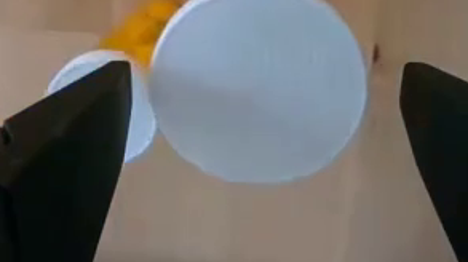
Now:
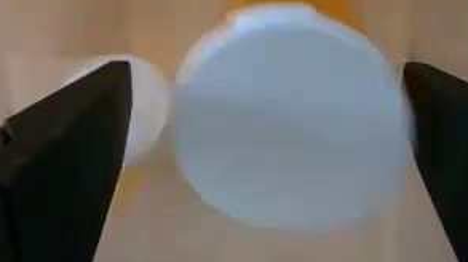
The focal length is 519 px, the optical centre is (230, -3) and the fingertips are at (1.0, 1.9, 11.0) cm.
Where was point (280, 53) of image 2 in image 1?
[259, 17]
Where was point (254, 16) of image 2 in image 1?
out of view
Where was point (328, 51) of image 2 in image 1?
[303, 18]
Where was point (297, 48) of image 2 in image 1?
[275, 13]
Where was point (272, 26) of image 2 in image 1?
out of view
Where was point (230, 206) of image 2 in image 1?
[204, 159]
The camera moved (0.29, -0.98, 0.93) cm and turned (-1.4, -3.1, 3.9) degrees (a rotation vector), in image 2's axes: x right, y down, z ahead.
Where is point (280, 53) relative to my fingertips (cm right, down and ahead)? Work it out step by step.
Same point in image 1: (259, 17)
Lens distortion: small
With the camera's turn undone = (259, 17) rotated by (1.4, 3.1, -3.9) degrees = (288, 1)
Shift in y = 1 - 53 = -52 px
Pixels from centre = 1 - (-3) = 4 px
Depth = (focal length × move down - pixels from centre × move ahead) / shift = (519 × (-0.98) - 4 × 0.93) / (-52) = (-508.62 - 3.72) / (-52) = -512.34 / (-52) = 9.9 cm
Right of the camera = (x - centre x) × depth / focal length = (280 - 230) × 9.9 / 519 = 1.0 cm
Down from the camera = (y - centre y) × depth / focal length = (53 - (-3)) × 9.9 / 519 = 1.1 cm
Offset = (right, down, depth) - fingertips = (1.0, 1.1, 9.9) - (1.0, 1.9, 11.0) = (0.0, -0.8, -1.1) cm
Between the fingers? maybe
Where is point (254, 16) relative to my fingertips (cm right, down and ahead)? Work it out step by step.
Same point in image 1: out of view, so can't triangulate
Depth ≈ 9.8 cm
Right of the camera = (x - centre x) × depth / focal length = (254 - 230) × 9.8 / 519 = 0.5 cm
Down from the camera = (y - centre y) × depth / focal length = (16 - (-3)) × 9.8 / 519 = 0.4 cm
Offset = (right, down, depth) - fingertips = (0.5, 0.4, 9.8) - (1.0, 1.9, 11.0) = (-0.5, -1.5, -1.2) cm
Between the fingers? no
